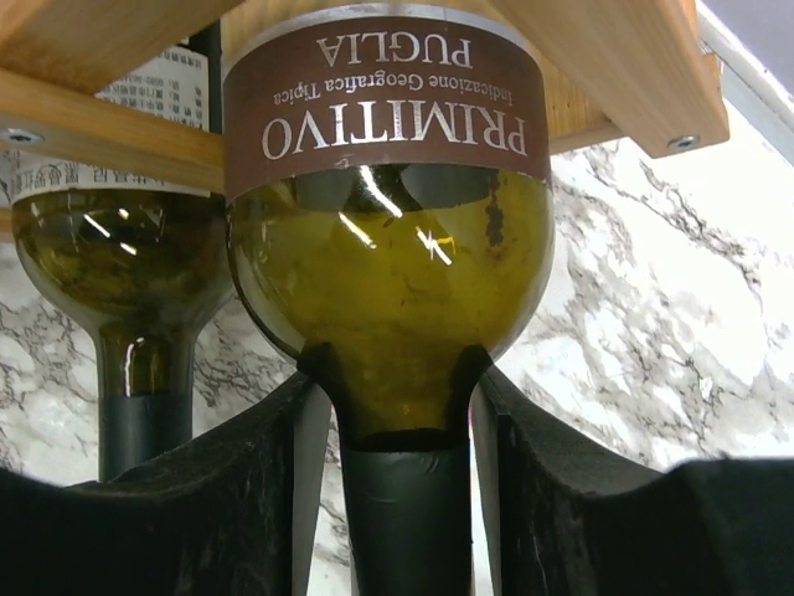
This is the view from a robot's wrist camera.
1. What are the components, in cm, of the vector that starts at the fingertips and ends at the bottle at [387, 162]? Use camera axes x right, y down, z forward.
(-0.1, -4.5, -4.7)
